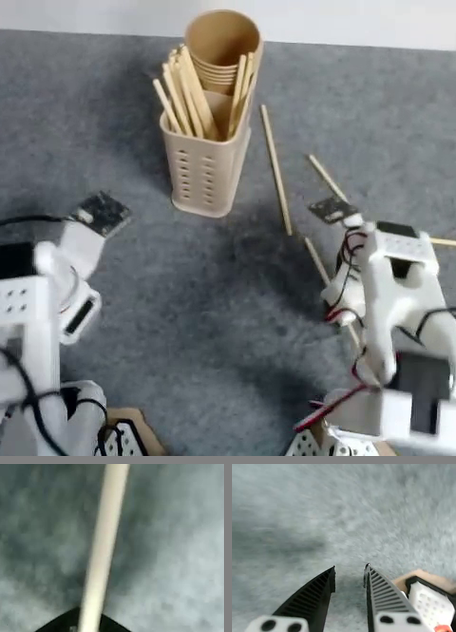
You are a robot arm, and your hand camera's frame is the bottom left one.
Looking through the camera, point column 51, row 553 is about 11.2 centimetres away.
The distance between the lens and point column 217, row 595 is 11.4 centimetres.
The photo places point column 59, row 464 at a depth of 9.6 centimetres.
Straight-line distance, point column 145, row 528 to point column 217, row 595: 3.7 centimetres.
Seen from the camera, point column 182, row 502 lies at a depth of 9.8 centimetres.
The segment joining point column 149, row 579 and point column 59, row 464 has a length of 4.9 centimetres.
From the lens, point column 149, row 579 is about 11.4 centimetres away.
